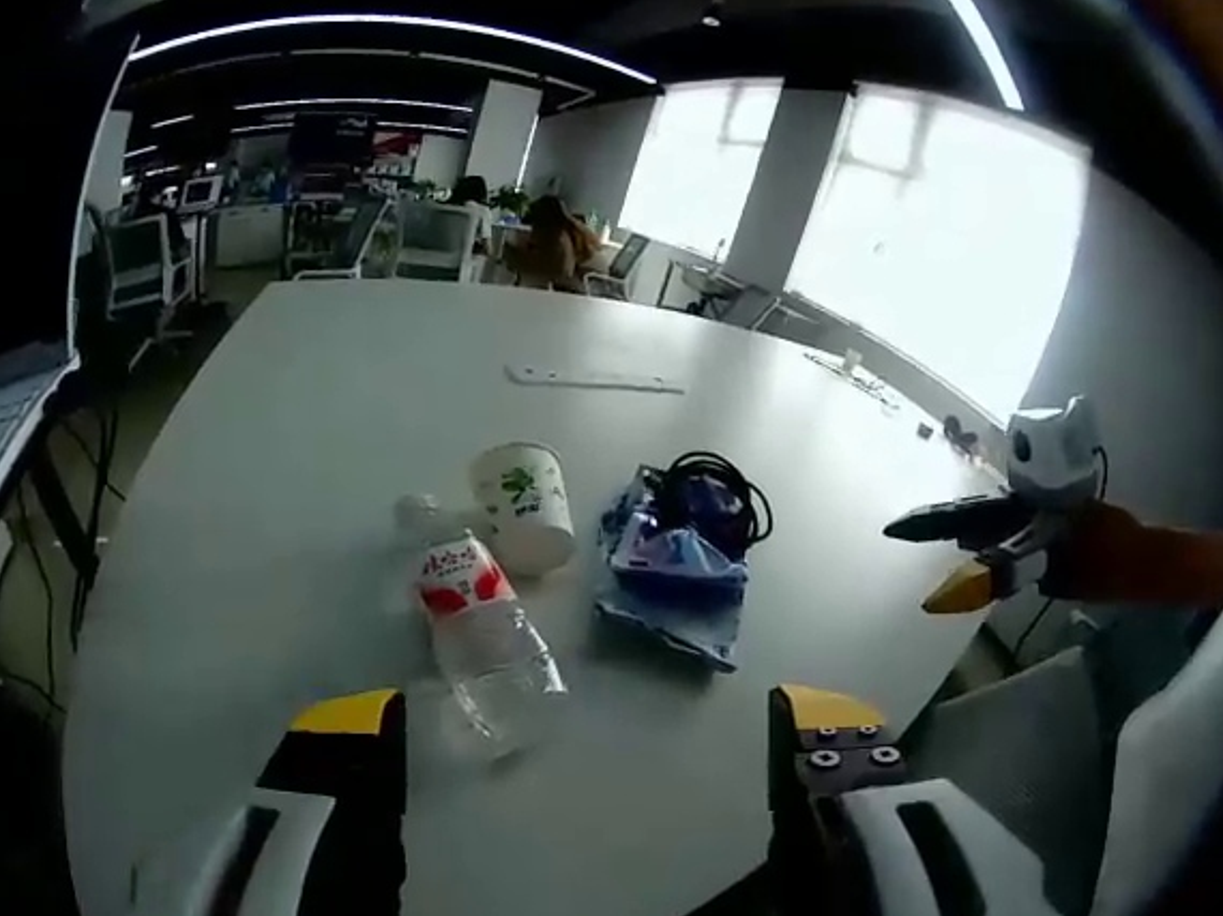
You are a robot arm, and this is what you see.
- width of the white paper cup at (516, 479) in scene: 55 mm
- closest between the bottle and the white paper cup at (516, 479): the bottle
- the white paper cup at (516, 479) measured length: 94 mm
